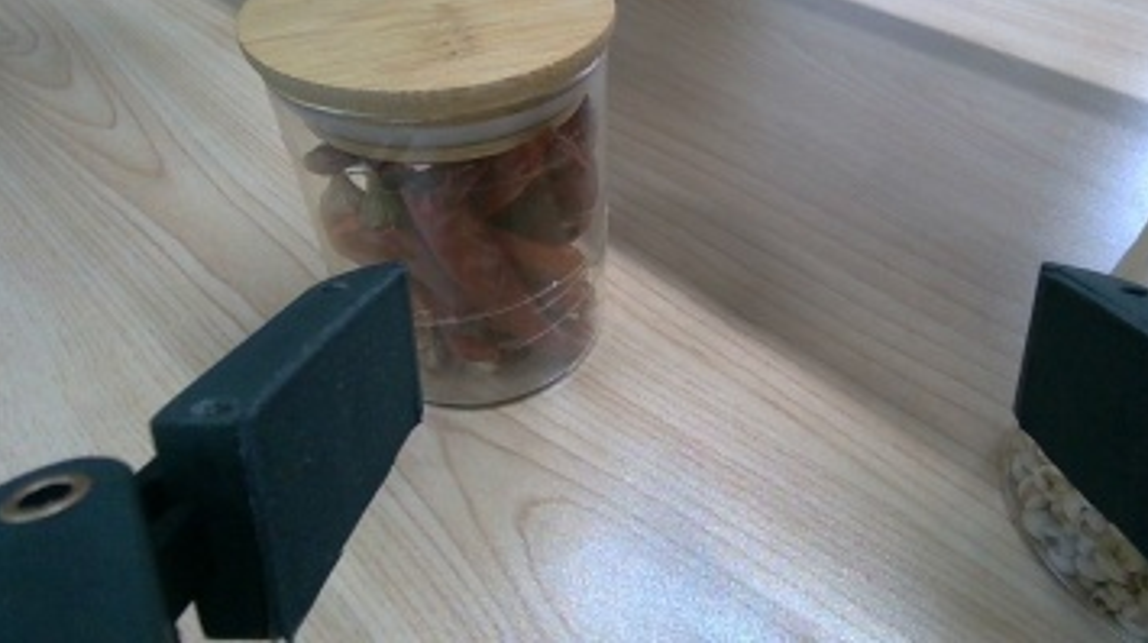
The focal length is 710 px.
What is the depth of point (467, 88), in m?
0.109
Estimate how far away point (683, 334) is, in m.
0.186
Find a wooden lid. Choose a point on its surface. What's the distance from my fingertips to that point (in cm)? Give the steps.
Where the fingertips would meet: pixel (710, 295), depth: about 11.2 cm
Wooden lid: pixel (431, 30), depth: about 12.2 cm
Ahead = object depth - fingertip depth = 12.2 - 11.2 = 1.0 cm
Right of the fingertips: about -4.8 cm
Down from the fingertips: about -4.5 cm
Straight-line distance = sqrt(ahead^2 + right^2 + down^2) = sqrt(1.0^2 + (-4.8)^2 + (-4.5)^2) = 6.7 cm
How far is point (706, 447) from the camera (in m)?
0.161
